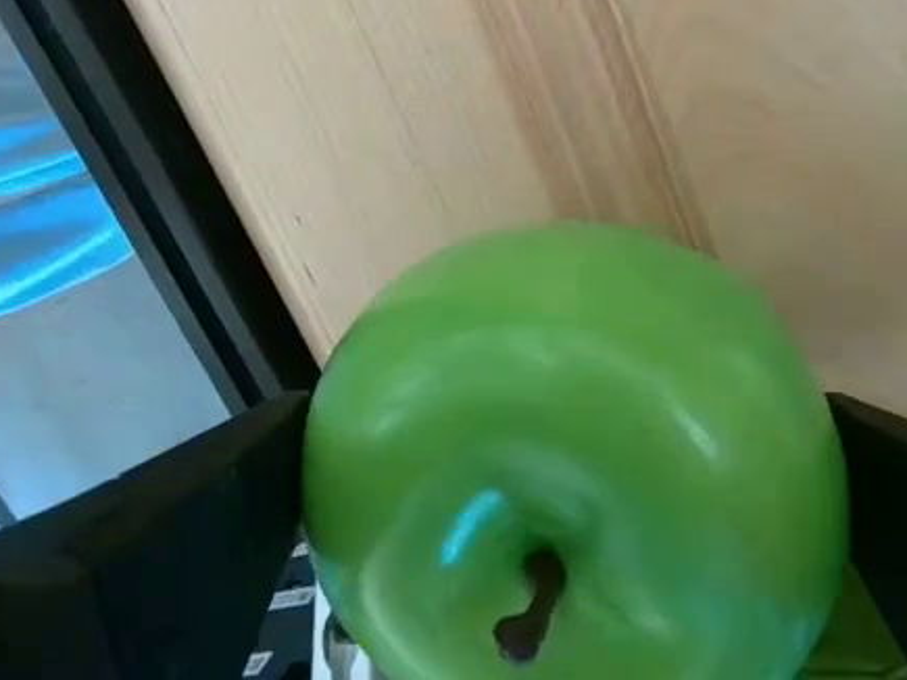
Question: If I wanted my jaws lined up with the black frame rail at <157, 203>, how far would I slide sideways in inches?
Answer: About 3.2 inches left, I think.

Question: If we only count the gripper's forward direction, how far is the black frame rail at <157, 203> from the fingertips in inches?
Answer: Estimated 1.4 inches.

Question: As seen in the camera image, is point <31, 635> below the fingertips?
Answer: Yes.

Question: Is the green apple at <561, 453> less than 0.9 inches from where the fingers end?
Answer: No.

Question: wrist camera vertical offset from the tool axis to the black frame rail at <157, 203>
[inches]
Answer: Looks like 1.1 inches up.

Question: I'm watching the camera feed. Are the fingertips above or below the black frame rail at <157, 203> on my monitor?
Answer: In the photo, the fingertips are below the black frame rail at <157, 203>.

